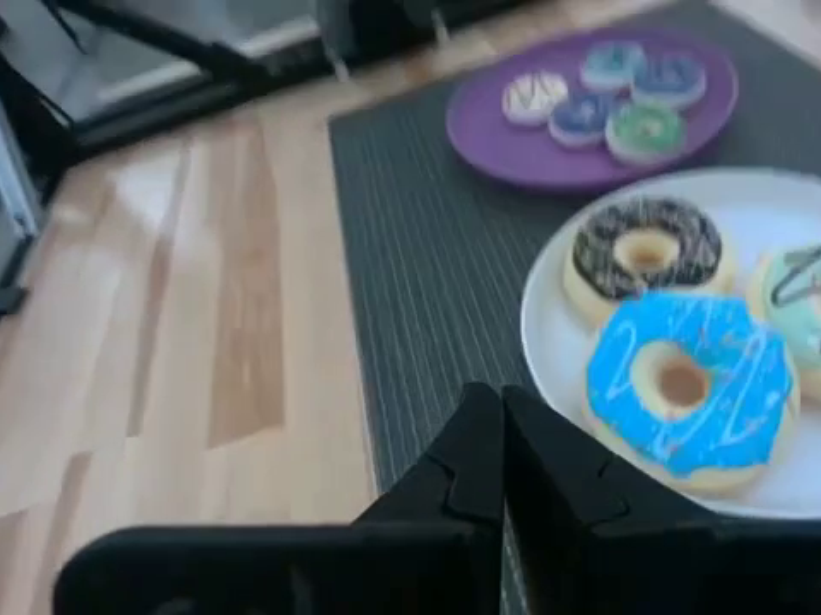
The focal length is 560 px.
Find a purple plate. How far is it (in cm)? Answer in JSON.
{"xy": [515, 152], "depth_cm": 39.4}
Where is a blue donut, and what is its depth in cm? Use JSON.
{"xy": [724, 436], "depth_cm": 20.5}
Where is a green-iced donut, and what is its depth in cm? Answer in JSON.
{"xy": [643, 134], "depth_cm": 35.2}
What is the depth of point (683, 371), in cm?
22.4
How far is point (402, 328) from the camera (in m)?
0.322
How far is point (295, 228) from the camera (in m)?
0.411
